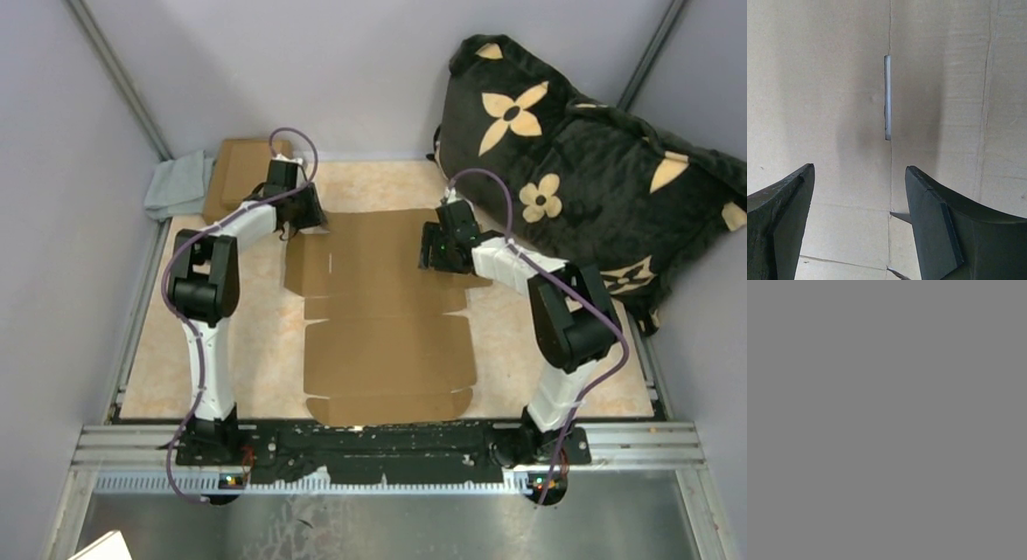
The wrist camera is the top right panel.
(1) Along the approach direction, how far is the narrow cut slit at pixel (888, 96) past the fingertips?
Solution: 50 millimeters
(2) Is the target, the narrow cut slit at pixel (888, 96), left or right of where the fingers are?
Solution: right
